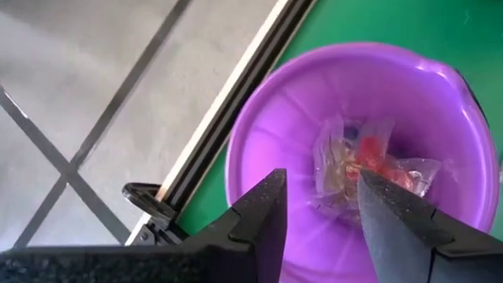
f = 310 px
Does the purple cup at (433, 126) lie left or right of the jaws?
right
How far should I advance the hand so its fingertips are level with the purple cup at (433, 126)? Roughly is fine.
5 inches
